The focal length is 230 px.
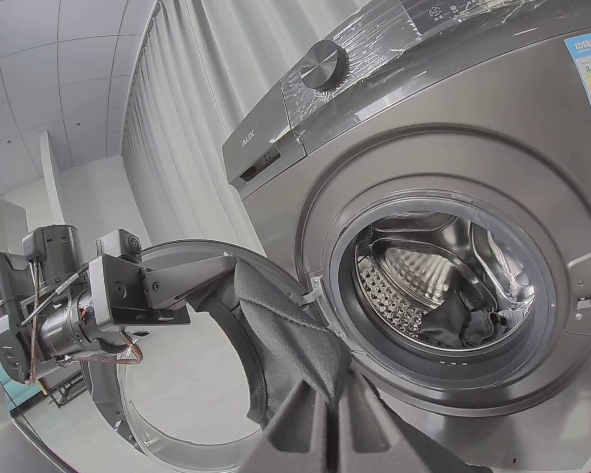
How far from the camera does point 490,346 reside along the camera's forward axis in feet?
0.90

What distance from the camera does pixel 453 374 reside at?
0.29 m

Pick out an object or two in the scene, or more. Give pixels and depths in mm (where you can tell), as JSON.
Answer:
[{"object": "machine", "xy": [450, 121], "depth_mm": 170}, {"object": "fabric", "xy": [281, 335]}]

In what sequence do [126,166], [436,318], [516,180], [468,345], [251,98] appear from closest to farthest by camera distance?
1. [516,180]
2. [468,345]
3. [436,318]
4. [251,98]
5. [126,166]

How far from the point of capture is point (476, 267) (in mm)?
436

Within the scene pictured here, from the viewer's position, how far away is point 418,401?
0.33 meters

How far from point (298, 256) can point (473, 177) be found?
29.6 centimetres

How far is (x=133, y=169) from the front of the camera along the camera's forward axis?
10.526 ft

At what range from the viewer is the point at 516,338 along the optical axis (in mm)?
227

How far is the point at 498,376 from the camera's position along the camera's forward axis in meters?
0.21

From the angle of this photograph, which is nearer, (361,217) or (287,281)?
(361,217)

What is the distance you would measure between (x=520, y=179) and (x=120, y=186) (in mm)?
4650

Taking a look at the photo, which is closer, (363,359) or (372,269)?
(363,359)

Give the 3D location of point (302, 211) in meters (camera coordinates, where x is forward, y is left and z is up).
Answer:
(0.353, -0.011, 0.039)

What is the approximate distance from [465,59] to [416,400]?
51.2cm

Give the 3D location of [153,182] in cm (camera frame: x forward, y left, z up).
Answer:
(252.1, 167.8, 63.6)

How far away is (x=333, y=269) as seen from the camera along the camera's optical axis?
357mm

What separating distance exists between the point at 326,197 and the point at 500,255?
41.9 cm
